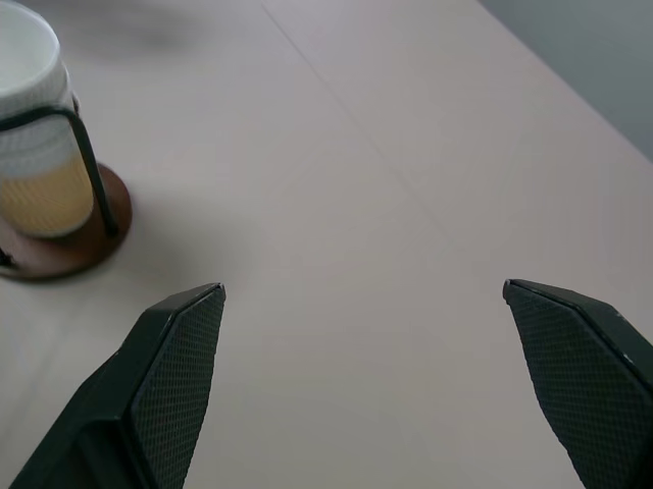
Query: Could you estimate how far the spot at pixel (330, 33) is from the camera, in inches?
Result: 20.0 in
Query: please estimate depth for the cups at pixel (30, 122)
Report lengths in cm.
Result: 18.3 cm
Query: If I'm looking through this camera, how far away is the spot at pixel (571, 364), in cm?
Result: 7.6 cm
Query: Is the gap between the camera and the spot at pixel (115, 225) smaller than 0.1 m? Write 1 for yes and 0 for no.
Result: 0
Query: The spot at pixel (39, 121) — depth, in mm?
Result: 187 mm
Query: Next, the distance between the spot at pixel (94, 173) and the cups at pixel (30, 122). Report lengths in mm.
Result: 52 mm
